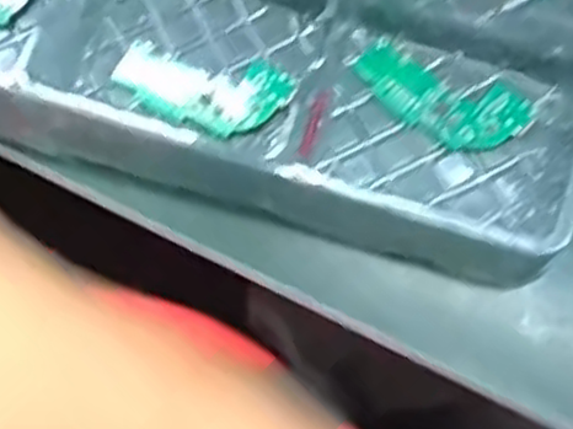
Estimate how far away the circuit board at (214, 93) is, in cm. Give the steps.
Endpoints: (110, 77), (290, 103)
Actual size ≈ 6.6 cm
Apparent size = √((290 - 110)² + (103 - 77)²) = 182 px
Focal length ≈ 870 px
Distance = focal length × actual size / apparent size = 870 × 6.6 / 182 = 31.5 cm
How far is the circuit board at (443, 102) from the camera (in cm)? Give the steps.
Endpoints: (352, 64), (525, 129)
Actual size ≈ 6.5 cm
Apparent size = √((525 - 352)² + (129 - 64)²) = 185 px
Distance = focal length × actual size / apparent size = 870 × 6.5 / 185 = 30.6 cm
